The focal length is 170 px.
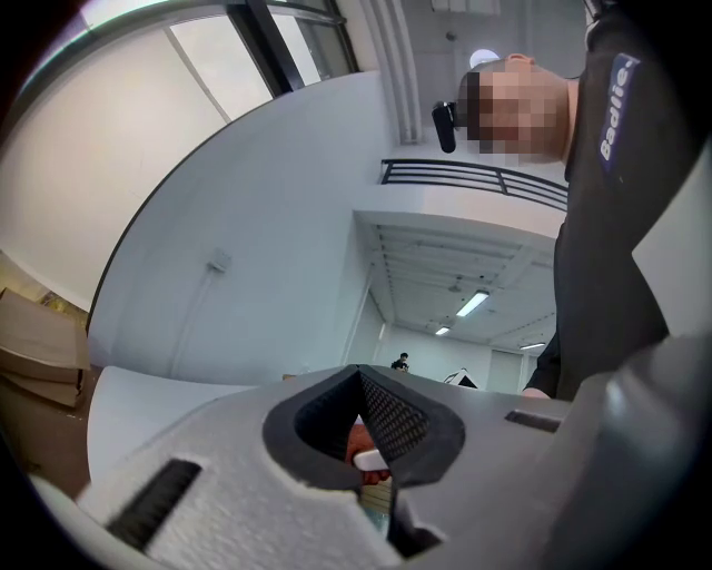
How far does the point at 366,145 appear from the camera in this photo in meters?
1.55

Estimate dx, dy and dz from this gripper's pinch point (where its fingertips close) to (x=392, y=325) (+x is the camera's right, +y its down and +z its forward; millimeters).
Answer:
(1004, 1126, 4539)

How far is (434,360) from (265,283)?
4.68 metres

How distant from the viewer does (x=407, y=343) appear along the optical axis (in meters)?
4.39

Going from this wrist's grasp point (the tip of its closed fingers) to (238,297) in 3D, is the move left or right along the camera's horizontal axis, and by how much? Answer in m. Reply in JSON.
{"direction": "left", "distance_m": 0.561}

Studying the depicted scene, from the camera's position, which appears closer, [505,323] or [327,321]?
[327,321]

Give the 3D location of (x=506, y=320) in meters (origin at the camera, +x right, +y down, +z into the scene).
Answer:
(2.788, 0.667, 2.479)

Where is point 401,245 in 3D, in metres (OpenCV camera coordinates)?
(0.553, -0.483, 2.023)

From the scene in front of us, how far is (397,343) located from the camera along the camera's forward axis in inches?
174.38

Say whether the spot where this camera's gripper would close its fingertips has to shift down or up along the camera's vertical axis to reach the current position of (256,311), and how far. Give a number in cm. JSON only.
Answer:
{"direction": "down", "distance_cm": 8.7}

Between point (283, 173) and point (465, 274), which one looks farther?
point (465, 274)

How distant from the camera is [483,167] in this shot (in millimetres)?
1636

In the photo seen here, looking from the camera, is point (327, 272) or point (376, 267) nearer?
point (327, 272)

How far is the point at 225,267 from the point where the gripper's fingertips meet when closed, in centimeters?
75.4

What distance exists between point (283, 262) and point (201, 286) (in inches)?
17.80

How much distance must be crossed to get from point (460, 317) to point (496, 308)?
0.79 metres

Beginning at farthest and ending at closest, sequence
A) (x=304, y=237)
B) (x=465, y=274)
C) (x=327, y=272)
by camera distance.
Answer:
(x=465, y=274)
(x=327, y=272)
(x=304, y=237)

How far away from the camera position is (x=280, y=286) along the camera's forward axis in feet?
3.05

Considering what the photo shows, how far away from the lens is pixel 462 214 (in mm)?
1233

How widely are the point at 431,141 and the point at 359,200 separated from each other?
2.02 m

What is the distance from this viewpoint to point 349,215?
1.53m

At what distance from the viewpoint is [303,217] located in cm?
99.2

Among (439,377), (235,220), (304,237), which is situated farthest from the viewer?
(439,377)

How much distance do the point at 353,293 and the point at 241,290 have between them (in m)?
1.29

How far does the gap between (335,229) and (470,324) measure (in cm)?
338.3

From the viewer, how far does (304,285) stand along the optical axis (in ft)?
3.67

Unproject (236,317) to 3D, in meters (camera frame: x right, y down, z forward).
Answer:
(-0.571, 0.160, 0.693)
